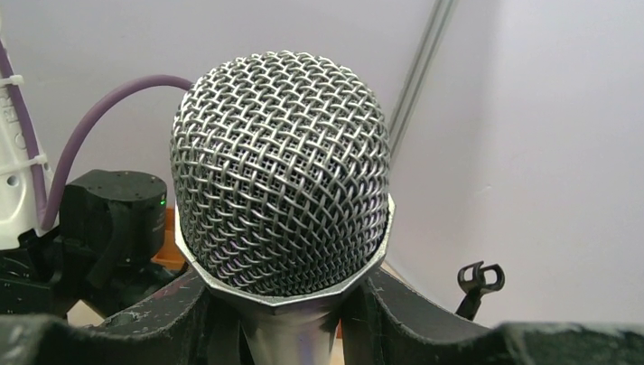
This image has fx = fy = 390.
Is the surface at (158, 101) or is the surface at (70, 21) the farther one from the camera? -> surface at (158, 101)
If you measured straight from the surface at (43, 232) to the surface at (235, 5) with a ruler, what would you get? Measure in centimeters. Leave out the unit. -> 48.9
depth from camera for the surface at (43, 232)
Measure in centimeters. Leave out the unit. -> 28.0
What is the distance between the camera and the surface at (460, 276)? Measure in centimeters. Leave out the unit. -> 51.8
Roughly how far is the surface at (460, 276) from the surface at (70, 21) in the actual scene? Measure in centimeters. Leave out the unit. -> 64.3
